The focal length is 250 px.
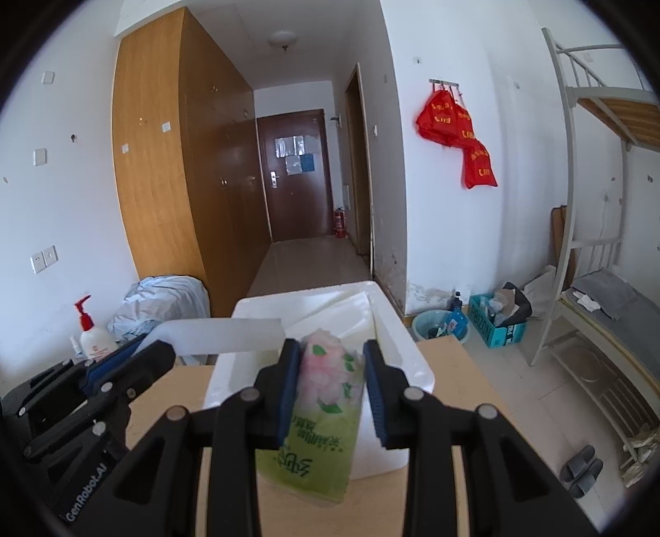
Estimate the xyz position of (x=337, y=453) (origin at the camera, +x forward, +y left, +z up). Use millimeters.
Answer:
(88, -3, -72)

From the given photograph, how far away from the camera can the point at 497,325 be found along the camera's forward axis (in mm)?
1319

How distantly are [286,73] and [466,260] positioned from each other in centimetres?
322.9

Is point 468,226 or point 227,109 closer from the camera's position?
point 468,226

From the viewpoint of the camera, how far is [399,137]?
3.951ft

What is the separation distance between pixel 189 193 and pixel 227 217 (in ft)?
2.26

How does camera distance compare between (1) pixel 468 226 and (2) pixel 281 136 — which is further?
(2) pixel 281 136

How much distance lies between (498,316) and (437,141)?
1.13 m

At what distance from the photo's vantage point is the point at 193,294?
1.37 metres

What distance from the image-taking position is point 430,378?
0.17 metres

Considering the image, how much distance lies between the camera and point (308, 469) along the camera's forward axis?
8.5cm

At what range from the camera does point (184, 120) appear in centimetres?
113.9

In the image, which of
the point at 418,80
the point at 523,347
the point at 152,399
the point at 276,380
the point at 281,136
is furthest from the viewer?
the point at 281,136

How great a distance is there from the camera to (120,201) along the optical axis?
1212 mm

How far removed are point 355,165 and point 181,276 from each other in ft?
6.51

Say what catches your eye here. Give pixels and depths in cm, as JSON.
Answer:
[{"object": "soft tissue pack", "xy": [326, 397], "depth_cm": 9.6}]

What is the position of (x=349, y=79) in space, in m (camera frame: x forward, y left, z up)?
(1.928, -0.181, 2.004)

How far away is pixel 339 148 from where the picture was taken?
10.900 ft
